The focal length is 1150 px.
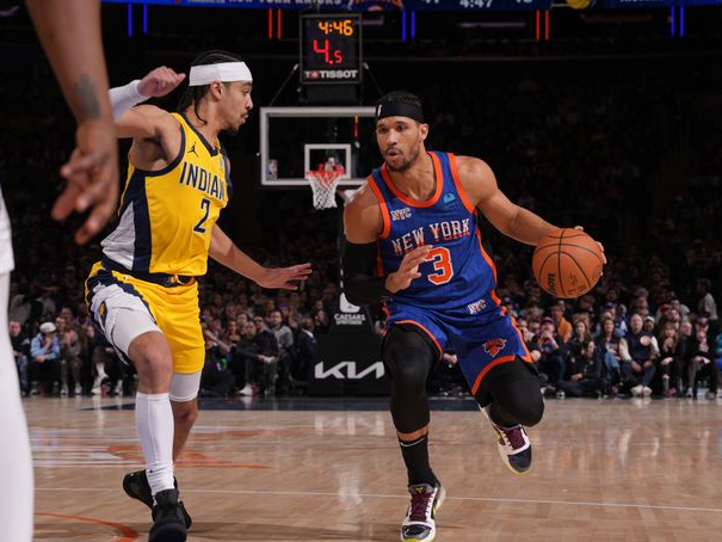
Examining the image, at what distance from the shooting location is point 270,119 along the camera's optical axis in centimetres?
1588

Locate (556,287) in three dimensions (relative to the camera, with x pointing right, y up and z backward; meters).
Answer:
(0.86, -0.07, -5.02)

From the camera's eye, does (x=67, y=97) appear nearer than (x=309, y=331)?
Yes

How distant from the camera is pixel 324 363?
15677 millimetres

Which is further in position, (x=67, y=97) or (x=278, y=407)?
(x=278, y=407)

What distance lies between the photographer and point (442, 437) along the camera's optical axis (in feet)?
31.1

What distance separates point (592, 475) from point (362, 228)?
2.66 metres

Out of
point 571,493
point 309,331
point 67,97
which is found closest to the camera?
point 67,97

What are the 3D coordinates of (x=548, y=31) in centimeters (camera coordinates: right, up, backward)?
(423, 540, -2587)

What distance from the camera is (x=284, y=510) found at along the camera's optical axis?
17.9 ft

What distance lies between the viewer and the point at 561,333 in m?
16.4

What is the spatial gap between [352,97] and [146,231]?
995 centimetres

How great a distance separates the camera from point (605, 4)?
2320cm

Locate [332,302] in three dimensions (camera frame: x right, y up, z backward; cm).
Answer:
(-44, -49, -1785)

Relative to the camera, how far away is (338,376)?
15.7 meters

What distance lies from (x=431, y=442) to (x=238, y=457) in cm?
171

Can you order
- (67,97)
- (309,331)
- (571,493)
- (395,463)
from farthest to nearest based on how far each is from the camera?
(309,331)
(395,463)
(571,493)
(67,97)

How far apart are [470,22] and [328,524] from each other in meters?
22.3

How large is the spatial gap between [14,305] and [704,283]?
36.2 feet

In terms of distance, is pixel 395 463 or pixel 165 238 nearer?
pixel 165 238

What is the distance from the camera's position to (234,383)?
655 inches

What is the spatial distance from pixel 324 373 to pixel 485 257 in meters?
10.6

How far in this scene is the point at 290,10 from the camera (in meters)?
24.7
